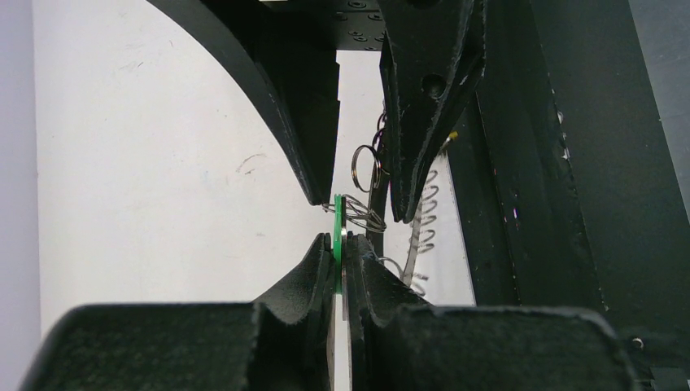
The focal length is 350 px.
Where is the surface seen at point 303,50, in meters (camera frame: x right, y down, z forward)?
(-0.020, -0.062, 0.147)

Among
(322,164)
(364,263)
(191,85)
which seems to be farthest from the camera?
(191,85)

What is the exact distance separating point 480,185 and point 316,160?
210 millimetres

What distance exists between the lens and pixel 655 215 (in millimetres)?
274

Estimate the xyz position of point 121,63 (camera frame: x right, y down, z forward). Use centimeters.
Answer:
(-35.6, -21.0, 54.4)

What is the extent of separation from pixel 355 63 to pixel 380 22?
0.261 metres

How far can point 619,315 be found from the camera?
0.909 feet

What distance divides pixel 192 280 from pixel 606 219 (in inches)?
18.02

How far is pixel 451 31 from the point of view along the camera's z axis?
88 millimetres

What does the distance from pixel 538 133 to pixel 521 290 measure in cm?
13.9

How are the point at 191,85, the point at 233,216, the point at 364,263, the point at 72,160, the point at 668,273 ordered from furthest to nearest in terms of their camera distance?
the point at 72,160, the point at 191,85, the point at 233,216, the point at 668,273, the point at 364,263

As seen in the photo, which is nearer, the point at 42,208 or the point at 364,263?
the point at 364,263

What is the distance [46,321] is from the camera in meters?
0.577

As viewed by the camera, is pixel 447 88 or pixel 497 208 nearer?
pixel 447 88

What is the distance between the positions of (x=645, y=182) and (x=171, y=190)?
523mm

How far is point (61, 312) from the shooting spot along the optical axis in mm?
564

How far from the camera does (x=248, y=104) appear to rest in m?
0.440

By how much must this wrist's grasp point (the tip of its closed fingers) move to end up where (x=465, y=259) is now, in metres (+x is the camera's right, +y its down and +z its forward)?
(0.109, 0.038, 0.180)

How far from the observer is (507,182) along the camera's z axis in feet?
1.048

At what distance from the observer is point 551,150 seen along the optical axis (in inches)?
12.02

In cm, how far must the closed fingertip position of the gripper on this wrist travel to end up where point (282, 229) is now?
27.0

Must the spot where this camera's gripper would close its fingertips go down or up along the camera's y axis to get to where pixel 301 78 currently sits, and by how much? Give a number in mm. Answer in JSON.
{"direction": "up", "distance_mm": 69}

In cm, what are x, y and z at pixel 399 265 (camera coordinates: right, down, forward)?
(4.9, 6.6, 35.2)

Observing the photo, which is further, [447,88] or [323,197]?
[323,197]

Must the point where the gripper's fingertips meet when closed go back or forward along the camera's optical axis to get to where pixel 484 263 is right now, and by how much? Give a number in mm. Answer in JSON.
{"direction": "forward", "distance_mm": 174}

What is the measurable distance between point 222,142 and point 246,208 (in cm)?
9.4

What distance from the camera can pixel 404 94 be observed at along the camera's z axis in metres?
0.112
